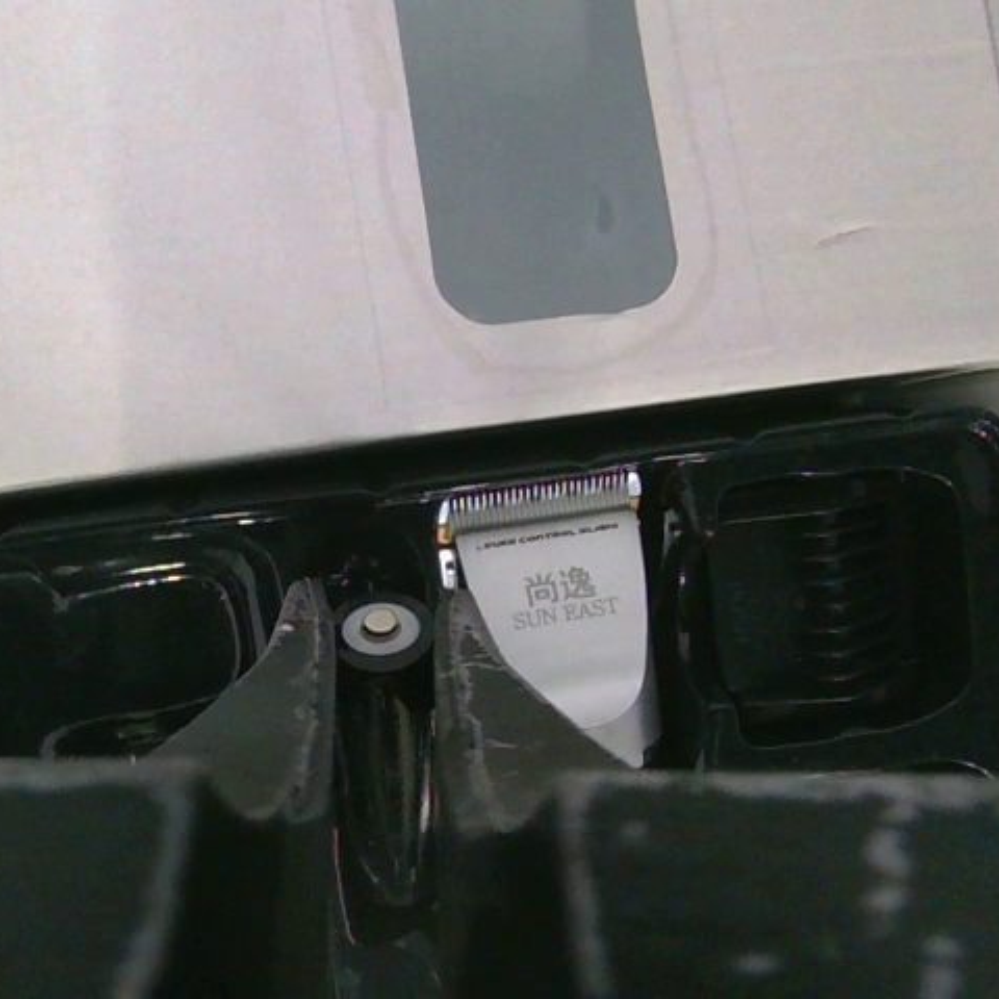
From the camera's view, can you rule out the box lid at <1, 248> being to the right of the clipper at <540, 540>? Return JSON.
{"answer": "yes"}
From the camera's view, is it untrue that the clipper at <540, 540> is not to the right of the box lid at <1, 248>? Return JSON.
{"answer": "yes"}
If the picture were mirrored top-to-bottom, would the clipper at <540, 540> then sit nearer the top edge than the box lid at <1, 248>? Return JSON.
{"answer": "yes"}
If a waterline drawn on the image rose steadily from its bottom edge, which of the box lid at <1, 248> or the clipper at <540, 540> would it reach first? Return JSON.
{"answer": "the clipper"}
